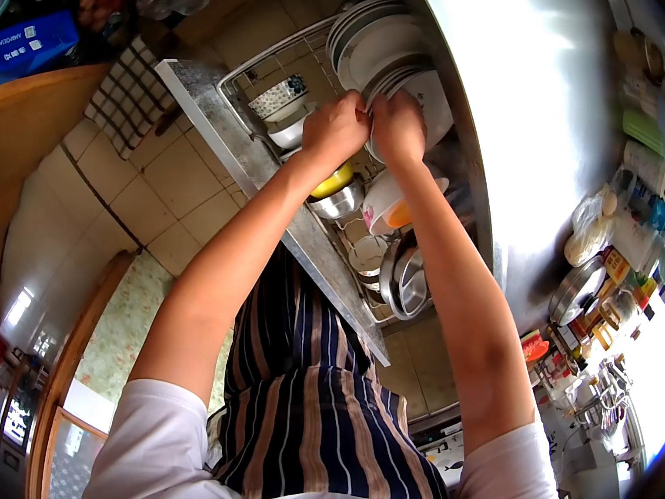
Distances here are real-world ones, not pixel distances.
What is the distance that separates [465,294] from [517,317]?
18.34 inches

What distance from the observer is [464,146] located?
0.979 feet

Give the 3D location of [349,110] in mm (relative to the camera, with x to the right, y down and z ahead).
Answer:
(24, -173, 304)

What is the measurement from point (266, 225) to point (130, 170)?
42.10 inches

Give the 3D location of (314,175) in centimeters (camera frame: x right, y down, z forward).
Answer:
(-2.0, -8.3, 29.0)

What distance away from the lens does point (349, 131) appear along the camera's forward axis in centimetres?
30.4

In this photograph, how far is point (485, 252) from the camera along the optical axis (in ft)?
1.308

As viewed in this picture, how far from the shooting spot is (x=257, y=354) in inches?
16.59

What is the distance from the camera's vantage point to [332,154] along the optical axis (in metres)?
0.298

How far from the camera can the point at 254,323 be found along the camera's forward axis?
475 mm

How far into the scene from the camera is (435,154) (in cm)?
49.1

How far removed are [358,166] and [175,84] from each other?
1.219 feet

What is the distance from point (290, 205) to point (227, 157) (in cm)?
10.5

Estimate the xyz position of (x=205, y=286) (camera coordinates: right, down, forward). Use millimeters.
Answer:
(-120, 37, 232)

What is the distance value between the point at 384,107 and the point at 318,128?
9.6cm

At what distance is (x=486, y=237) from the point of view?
376mm

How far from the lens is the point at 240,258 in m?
0.255
